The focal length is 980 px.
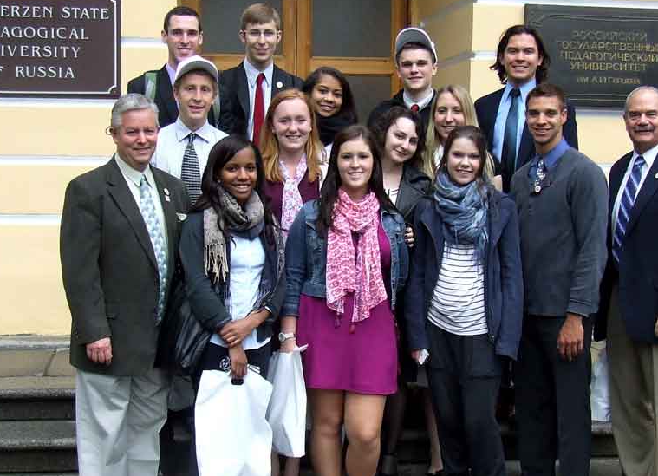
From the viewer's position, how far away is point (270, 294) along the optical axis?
4.18 metres

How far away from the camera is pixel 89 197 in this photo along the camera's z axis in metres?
4.05

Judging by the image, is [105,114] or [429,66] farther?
[105,114]

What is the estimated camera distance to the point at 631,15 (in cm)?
691

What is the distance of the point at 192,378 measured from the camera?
4.22 metres

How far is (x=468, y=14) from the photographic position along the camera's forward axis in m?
6.86

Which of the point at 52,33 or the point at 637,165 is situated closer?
the point at 637,165

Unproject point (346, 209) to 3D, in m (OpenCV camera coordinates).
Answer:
(0.08, -0.12, 4.27)

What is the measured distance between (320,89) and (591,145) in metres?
2.83

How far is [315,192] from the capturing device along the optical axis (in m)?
4.59

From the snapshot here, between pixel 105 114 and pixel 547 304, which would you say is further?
pixel 105 114

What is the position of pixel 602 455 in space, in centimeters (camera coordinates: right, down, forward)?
(148, 118, 525)

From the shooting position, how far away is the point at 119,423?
4.15 meters

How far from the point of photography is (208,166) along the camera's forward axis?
4.17m

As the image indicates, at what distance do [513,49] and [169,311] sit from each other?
221cm

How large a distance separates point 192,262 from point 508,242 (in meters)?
1.39

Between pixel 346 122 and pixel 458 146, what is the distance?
836 mm

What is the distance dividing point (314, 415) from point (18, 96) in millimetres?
3355

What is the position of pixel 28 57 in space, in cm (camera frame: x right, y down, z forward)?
(-195, -117, 645)

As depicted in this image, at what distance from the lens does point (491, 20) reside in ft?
22.4

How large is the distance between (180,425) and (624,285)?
2.31m
